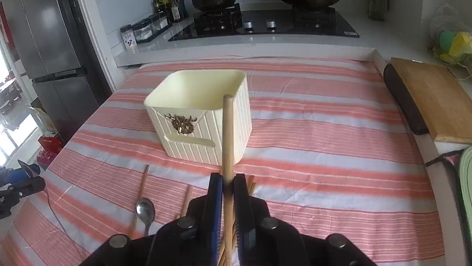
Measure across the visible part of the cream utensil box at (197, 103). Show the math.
Real span ≈ 18.0 cm
Opposite edges: (197, 70), (198, 161)
Span in pixels = sqrt((198 - 197)^2 + (161 - 70)^2) = 91 px
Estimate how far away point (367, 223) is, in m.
0.250
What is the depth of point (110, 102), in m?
0.650
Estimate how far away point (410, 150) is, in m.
0.321
